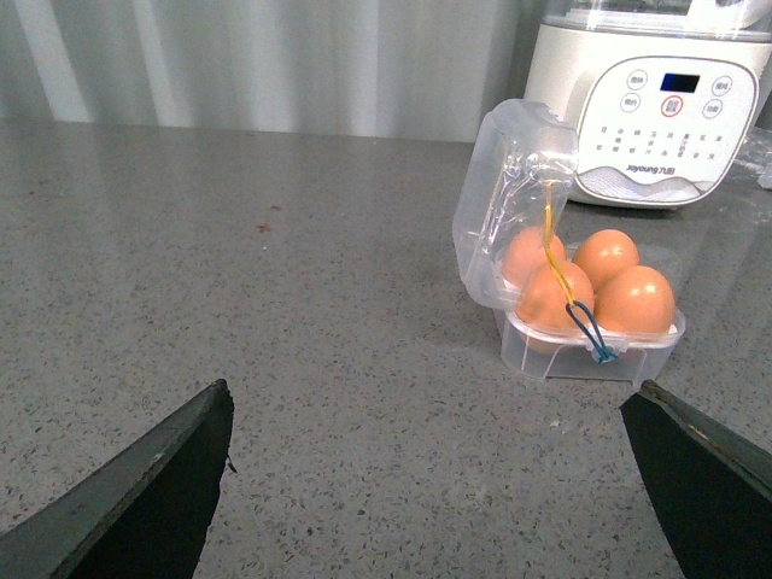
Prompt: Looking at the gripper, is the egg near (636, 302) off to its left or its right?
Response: Right

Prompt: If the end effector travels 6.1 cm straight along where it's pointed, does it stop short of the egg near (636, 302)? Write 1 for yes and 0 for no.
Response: 1

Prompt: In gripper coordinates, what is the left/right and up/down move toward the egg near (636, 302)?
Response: Right: 12.4 cm, then down: 6.0 cm

